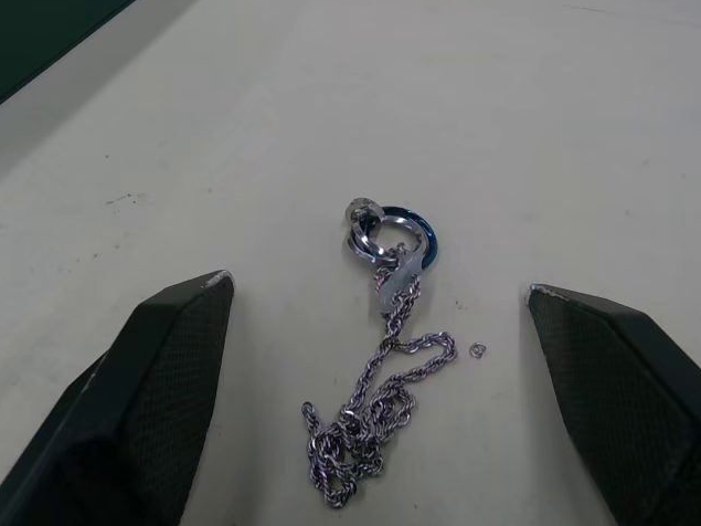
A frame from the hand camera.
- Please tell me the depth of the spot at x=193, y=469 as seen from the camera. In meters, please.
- Approximately 0.077 m.
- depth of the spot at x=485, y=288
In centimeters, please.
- Approximately 10.7 cm.
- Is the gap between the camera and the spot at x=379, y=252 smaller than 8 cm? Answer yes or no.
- no
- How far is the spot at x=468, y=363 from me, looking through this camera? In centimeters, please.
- 9.5 cm, roughly.
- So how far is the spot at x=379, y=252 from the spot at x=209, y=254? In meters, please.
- That's roughly 0.043 m.
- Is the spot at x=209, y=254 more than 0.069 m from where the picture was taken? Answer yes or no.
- yes
